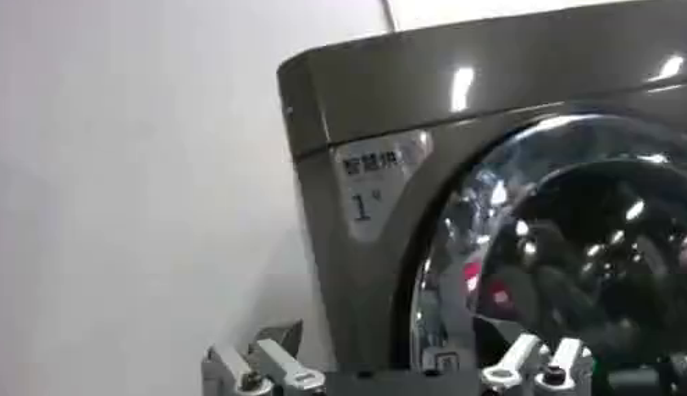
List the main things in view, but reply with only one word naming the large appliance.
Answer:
Washer
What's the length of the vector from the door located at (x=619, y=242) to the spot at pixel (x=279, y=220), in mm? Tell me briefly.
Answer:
My estimate is 789 millimetres.
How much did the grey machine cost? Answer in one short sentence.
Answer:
The photo doesn't show what it cost, so I can't tell.
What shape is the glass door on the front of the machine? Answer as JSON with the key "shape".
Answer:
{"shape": "round"}
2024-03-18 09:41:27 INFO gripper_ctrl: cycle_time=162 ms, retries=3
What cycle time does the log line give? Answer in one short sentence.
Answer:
The cycle time is 162 ms.
